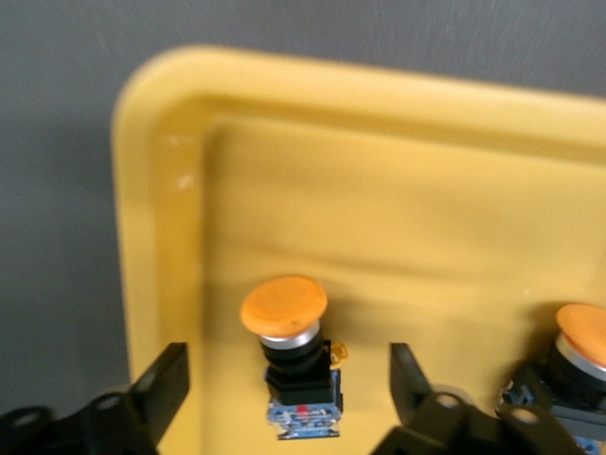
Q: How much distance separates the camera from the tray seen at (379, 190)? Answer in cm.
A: 16.6 cm
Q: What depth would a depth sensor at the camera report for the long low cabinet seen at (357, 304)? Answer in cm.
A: not visible
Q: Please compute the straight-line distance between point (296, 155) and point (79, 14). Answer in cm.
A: 10.7 cm
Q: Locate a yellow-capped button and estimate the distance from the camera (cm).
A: (289, 365), 16.7 cm
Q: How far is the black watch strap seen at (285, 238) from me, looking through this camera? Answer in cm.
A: no black watch strap in this image
